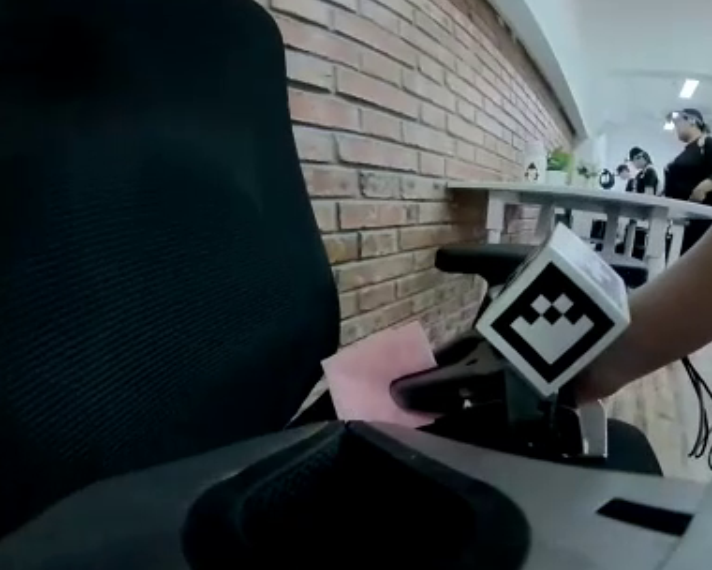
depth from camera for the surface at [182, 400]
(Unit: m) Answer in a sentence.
The distance between the lens and the surface at [182, 400] is 0.179 m.
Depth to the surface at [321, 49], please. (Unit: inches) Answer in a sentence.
The range from the camera to the surface at [321, 49] is 15.6 in.
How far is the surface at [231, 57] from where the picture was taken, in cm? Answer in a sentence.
The surface at [231, 57] sits 24.2 cm from the camera.
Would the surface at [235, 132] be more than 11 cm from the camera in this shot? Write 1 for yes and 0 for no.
1
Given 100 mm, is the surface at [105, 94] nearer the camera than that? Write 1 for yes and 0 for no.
0
